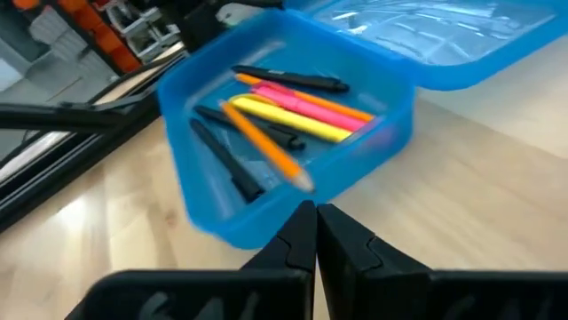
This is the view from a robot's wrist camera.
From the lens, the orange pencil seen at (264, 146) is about 0.19 meters away.
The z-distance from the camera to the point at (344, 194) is 0.16 meters.
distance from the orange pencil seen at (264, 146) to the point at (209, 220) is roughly 0.06 meters
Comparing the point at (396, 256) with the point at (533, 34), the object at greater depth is the point at (533, 34).
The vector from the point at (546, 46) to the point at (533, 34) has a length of 0.03 meters.
